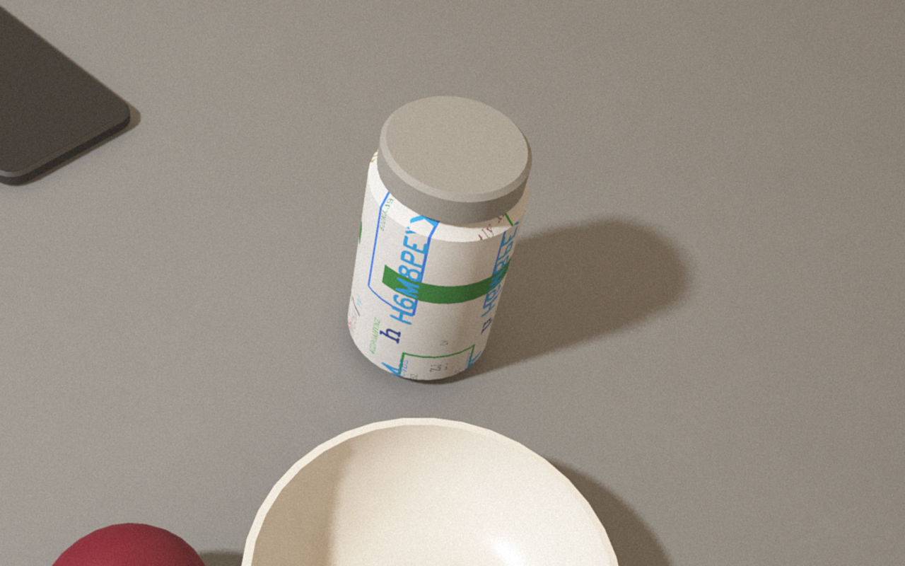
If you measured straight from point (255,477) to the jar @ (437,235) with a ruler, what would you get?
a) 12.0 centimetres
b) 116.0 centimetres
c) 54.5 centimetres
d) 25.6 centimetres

a)

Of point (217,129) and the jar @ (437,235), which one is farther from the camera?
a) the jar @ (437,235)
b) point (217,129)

b)

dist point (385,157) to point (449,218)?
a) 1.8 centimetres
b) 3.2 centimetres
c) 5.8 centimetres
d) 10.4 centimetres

b)

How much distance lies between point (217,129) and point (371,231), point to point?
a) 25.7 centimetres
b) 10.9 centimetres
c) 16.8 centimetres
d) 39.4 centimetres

c)

